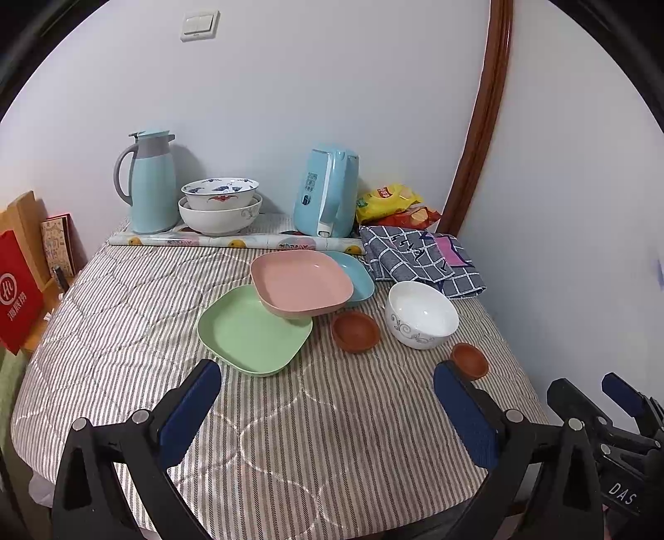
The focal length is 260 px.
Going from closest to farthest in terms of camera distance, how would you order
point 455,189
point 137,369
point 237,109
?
point 137,369, point 237,109, point 455,189

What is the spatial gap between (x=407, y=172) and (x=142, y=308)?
73.0cm

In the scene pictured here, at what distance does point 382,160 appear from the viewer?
0.633 m

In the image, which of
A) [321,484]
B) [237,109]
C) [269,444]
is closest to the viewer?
[321,484]

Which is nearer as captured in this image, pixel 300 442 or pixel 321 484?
pixel 321 484

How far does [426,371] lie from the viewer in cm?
35.1

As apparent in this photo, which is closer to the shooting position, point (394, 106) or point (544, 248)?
point (544, 248)

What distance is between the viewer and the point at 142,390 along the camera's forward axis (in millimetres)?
238

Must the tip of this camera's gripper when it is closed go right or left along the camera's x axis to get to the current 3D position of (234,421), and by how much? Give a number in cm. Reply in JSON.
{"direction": "left", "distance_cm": 10.5}

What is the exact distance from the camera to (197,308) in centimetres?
36.3

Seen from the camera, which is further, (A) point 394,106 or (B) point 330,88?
(A) point 394,106

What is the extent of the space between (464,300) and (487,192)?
0.365 metres

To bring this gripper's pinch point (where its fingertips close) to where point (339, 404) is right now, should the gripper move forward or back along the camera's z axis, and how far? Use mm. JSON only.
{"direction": "forward", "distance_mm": 158}

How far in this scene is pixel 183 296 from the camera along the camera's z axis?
0.375 meters

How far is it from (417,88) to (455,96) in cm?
12.9

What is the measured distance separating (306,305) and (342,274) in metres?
0.077

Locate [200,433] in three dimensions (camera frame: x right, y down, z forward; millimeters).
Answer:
(-142, 160, 224)

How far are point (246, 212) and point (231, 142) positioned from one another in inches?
8.96

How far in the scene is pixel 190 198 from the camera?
1.473 ft

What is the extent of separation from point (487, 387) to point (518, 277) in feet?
1.145

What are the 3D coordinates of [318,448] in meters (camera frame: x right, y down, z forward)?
(-0.010, 0.177, 0.242)

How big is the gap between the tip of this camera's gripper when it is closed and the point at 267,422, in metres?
0.183

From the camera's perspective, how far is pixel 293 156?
58.7 centimetres

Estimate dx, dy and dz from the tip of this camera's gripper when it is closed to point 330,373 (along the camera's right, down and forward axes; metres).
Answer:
(0.003, 0.077, 0.195)

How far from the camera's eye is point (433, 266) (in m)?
0.526

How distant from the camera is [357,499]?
0.653ft

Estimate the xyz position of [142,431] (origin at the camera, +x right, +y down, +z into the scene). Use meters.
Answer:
(-0.059, 0.045, 0.055)
